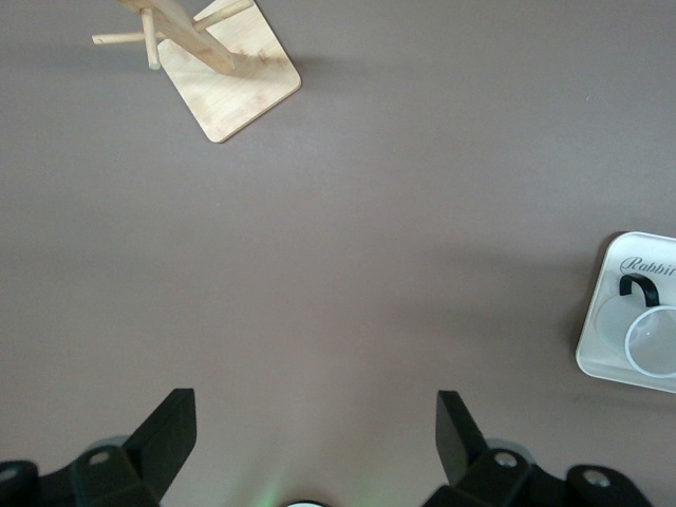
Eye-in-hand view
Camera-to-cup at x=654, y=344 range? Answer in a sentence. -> The cup at x=654, y=344 sits about 550 millimetres away.
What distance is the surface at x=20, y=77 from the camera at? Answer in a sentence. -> That's 618 millimetres.
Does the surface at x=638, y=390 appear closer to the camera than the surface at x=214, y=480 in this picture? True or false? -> True.
